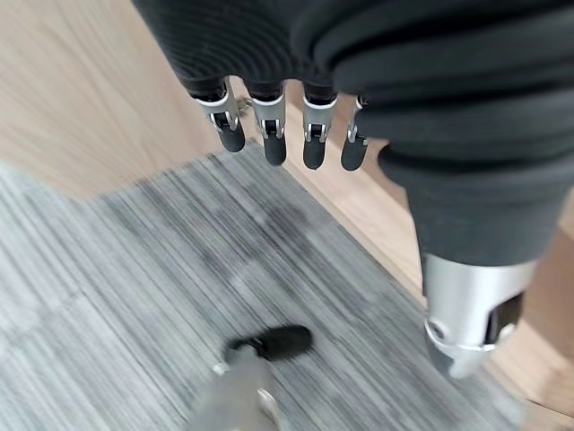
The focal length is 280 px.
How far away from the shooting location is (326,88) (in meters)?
0.11

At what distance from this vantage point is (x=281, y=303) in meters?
0.62

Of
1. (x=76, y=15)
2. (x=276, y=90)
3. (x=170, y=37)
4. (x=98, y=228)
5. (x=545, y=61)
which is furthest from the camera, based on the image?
(x=98, y=228)

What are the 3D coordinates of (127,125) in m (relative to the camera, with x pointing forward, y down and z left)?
(0.482, -0.181, 0.282)

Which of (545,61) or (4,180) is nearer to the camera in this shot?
(545,61)

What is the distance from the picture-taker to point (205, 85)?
0.10m

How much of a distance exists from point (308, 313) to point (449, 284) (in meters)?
0.58

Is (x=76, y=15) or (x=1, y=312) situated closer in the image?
(x=76, y=15)

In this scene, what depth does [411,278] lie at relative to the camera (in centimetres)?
59.5

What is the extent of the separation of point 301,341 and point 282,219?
0.907 ft

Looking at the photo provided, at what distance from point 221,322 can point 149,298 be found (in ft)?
0.54

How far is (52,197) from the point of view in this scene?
0.66 m

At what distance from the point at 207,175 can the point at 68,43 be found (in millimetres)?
375

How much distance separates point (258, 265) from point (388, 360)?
1.138ft

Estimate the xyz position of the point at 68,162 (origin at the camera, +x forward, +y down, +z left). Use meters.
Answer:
(0.494, -0.121, 0.394)

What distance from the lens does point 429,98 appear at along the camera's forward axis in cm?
5.1

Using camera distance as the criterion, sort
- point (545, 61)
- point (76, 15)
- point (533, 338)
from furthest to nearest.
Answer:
point (533, 338) > point (76, 15) > point (545, 61)

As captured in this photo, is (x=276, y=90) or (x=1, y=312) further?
(x=1, y=312)

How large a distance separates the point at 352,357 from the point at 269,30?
63.5 cm

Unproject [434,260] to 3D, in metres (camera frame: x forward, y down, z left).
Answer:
(0.062, 0.006, -0.031)

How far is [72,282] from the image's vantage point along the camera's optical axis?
612mm

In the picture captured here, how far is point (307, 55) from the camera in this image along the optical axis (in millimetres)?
64

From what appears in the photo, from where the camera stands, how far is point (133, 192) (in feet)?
2.20
